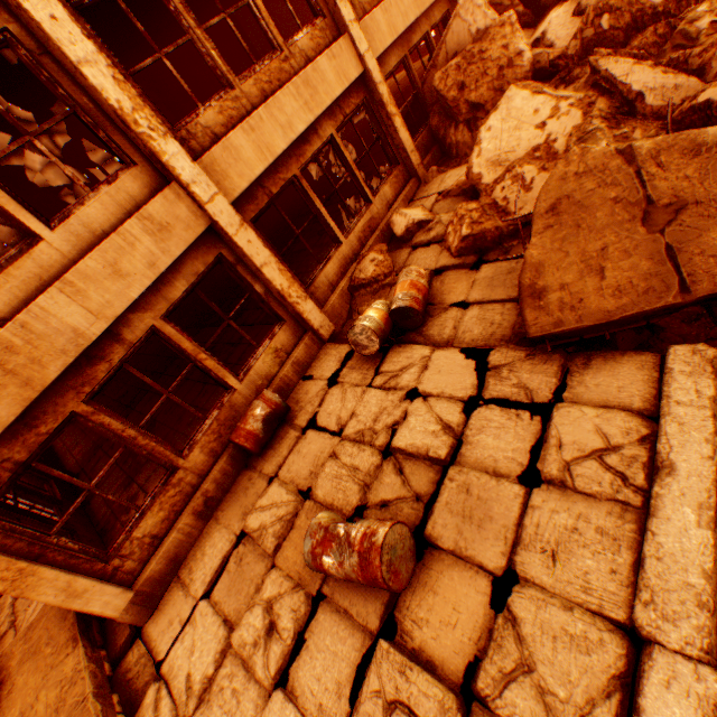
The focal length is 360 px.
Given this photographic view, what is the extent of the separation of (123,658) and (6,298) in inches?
183

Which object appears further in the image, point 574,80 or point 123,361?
point 574,80

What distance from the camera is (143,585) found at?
4.82 m

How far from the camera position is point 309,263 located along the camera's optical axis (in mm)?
8938

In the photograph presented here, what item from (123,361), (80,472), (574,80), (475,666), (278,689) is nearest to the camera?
(475,666)

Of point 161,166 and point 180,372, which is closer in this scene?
point 161,166

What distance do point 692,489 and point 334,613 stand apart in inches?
127

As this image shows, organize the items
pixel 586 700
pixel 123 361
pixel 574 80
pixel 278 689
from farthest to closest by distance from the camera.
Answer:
pixel 574 80, pixel 123 361, pixel 278 689, pixel 586 700

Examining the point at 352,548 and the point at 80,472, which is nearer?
the point at 352,548

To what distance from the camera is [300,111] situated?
6.31 meters

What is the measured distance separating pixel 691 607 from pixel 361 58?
934 centimetres

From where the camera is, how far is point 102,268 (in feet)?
14.3

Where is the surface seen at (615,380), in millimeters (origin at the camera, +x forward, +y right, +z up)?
(3480, 2496, -212)

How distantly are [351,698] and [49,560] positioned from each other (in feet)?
12.4

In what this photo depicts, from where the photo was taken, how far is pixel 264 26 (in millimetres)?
5953

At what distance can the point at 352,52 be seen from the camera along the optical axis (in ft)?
23.4

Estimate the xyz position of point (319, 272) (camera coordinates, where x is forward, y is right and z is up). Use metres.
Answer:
(7.00, -0.75, 1.67)

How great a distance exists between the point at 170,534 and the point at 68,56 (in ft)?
19.7

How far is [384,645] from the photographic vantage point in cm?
298

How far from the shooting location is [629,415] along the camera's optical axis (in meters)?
3.17

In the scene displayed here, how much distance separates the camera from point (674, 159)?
347 cm

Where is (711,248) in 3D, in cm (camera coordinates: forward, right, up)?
(310, 306, 95)

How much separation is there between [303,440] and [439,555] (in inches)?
106
